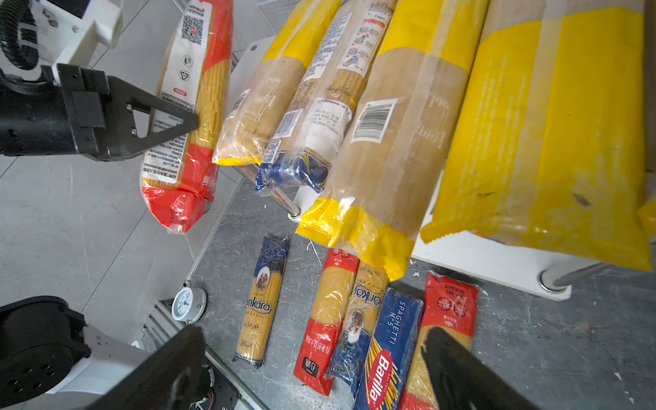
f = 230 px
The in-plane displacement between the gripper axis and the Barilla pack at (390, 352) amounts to 13.3 centimeters to the right and 29.5 centimeters down.
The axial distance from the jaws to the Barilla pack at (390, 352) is 17.9 centimeters.
